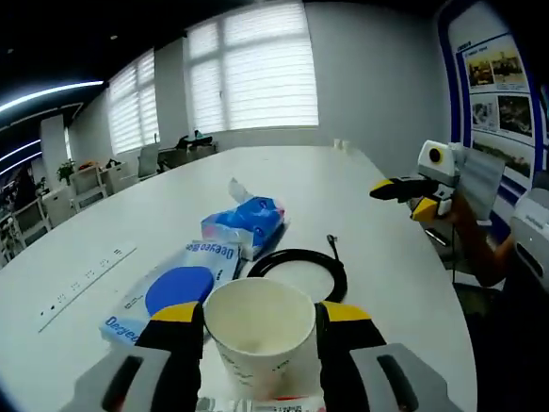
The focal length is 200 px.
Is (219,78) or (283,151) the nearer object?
(283,151)

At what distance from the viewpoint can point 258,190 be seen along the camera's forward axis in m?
0.608

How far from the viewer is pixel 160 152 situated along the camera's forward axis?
2.246m

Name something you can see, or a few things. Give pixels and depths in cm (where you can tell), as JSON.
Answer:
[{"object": "cable", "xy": [299, 267]}, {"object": "flat glove box", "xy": [176, 288], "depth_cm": 22.2}, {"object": "blue bag", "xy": [247, 224], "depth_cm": 31.4}, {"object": "paper cup", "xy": [259, 336]}]

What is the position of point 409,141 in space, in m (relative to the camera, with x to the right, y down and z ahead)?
(1.413, -0.673, 1.660)

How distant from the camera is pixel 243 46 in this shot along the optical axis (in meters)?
1.801

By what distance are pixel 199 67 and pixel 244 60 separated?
0.651 m

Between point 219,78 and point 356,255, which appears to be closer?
point 356,255

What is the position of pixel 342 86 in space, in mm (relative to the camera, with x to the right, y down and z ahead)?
(712, -1234, 1708)

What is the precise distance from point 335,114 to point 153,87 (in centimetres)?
267.3

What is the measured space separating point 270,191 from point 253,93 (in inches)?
75.09

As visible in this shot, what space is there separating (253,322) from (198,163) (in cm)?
121.5

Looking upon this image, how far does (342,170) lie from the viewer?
0.822m

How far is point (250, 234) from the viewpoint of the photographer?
31.0 centimetres

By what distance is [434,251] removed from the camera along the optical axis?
0.278m

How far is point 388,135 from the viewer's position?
5.653ft

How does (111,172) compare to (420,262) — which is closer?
(420,262)

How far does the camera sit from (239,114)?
215.8cm
